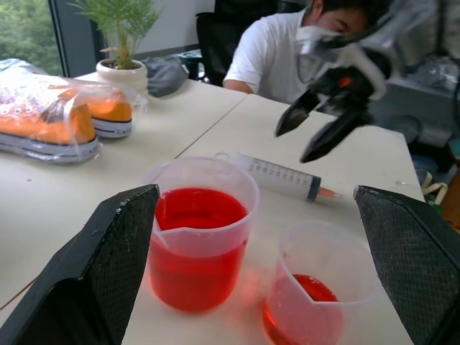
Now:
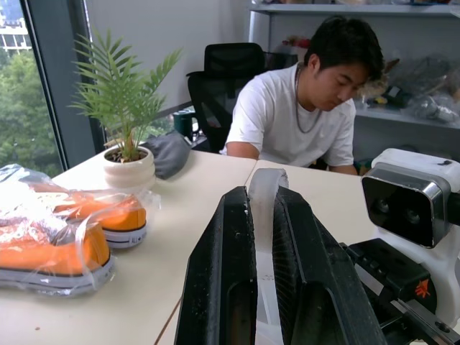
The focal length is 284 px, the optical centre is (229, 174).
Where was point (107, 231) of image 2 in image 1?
[95, 119]
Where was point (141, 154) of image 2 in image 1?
[136, 66]
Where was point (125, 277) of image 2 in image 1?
[107, 158]
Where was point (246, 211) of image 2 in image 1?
on the gripper
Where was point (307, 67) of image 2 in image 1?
[312, 12]
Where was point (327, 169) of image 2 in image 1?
hidden
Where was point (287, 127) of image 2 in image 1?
[287, 74]
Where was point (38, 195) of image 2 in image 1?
[35, 76]
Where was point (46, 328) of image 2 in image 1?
[35, 181]
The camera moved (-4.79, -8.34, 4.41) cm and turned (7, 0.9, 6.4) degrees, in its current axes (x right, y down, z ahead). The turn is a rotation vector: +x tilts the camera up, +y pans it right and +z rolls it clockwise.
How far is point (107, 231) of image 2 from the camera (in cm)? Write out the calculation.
Same point in image 1: (95, 119)
Lens distortion: small
Without the rotation = (95, 119) rotated by (-7, -0.9, -6.4) degrees = (88, 169)
Parallax in y = 169 − 231 = -62 px
Pixels from centre = 169 − 174 = -5 px
Depth = (focal length × move down − pixels from centre × move ahead) ÷ parallax = (284 × (-8.34) − (-5) × 4.41) ÷ (-62) = (-2368.56 − (-22.05)) ÷ (-62) = -2346.51 ÷ (-62) = 37.8 cm
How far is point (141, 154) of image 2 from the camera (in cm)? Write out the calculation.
Same point in image 1: (136, 66)
Lens distortion: small
Without the rotation = (136, 66) rotated by (-7, -0.9, -6.4) degrees = (125, 114)
Parallax in y = 114 − 154 = -40 px
Pixels from centre = 114 − 174 = -60 px
Depth = (focal length × move down − pixels from centre × move ahead) ÷ parallax = (284 × (-8.34) − (-60) × 4.41) ÷ (-40) = (-2368.56 − (-264.6)) ÷ (-40) = -2103.96 ÷ (-40) = 52.6 cm
